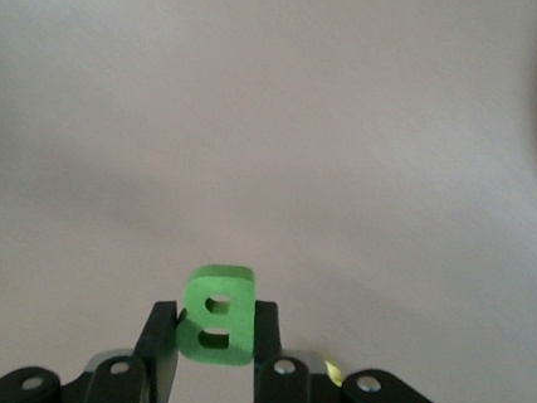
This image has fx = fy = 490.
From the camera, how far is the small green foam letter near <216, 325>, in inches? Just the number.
5.9

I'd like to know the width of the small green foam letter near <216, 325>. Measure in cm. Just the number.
2.2

